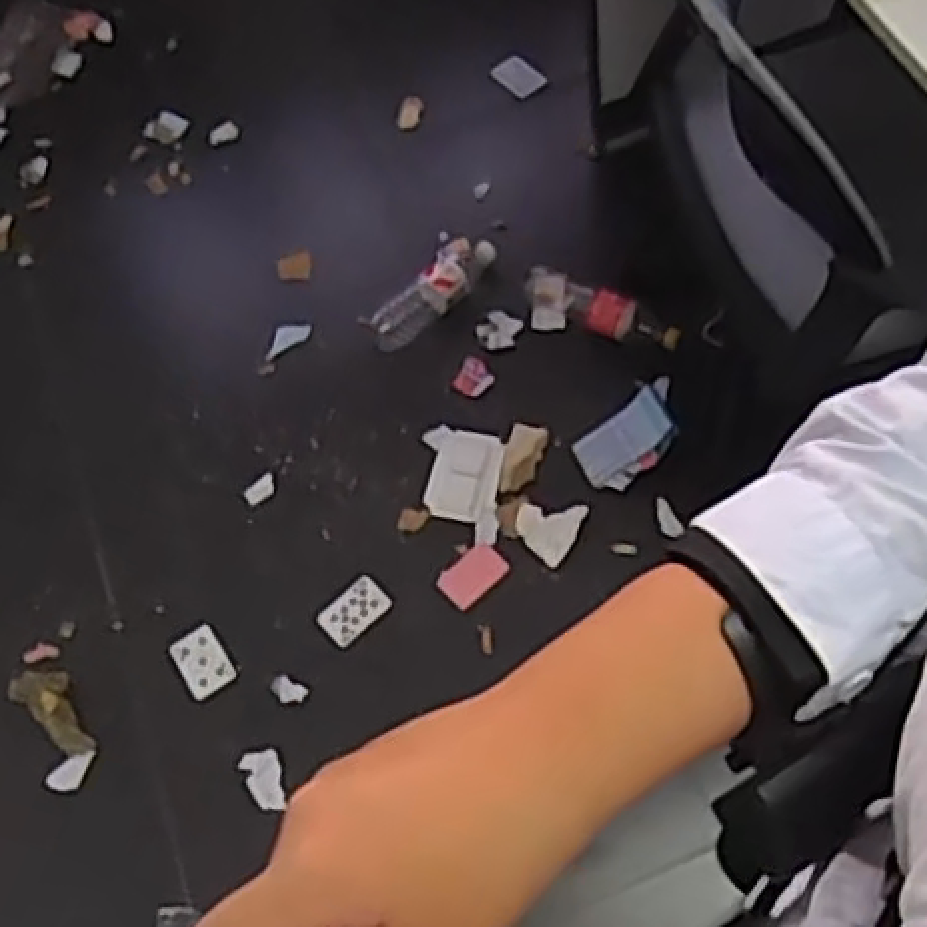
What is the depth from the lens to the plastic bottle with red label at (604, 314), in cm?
160.5
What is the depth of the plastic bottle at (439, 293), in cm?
163.7
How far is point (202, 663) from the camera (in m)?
1.435
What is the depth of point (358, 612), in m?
1.453
